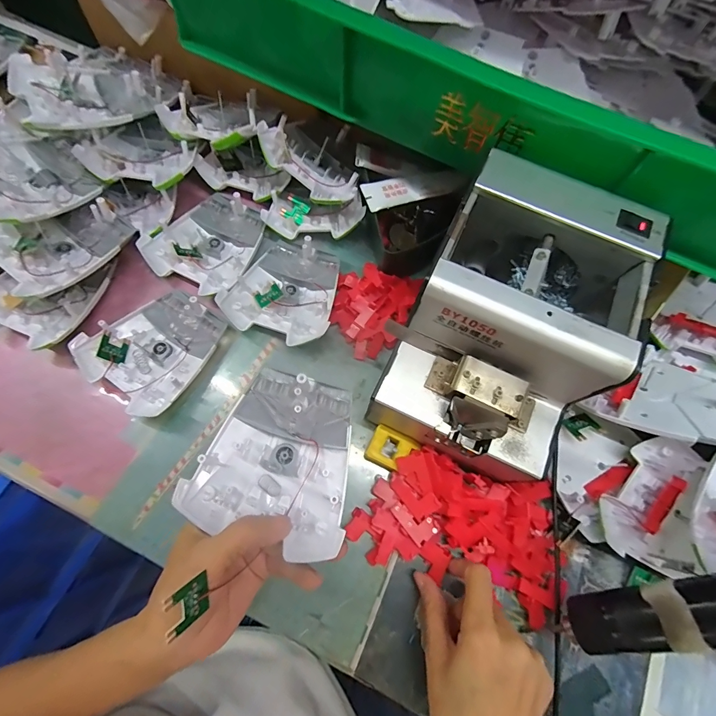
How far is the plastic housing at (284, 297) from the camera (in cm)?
34.5
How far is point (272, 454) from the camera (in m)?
0.229
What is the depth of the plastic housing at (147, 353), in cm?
32.3
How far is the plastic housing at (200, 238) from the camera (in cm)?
36.2
